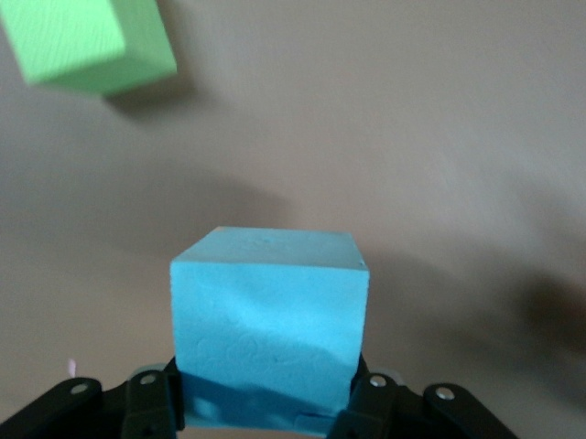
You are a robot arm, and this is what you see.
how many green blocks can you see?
there's one green block.

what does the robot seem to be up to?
grasping a block

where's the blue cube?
between the black gripper fingers

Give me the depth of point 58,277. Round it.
27 centimeters.

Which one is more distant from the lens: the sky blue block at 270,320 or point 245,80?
Point 245,80.

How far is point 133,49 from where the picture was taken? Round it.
18 centimeters.

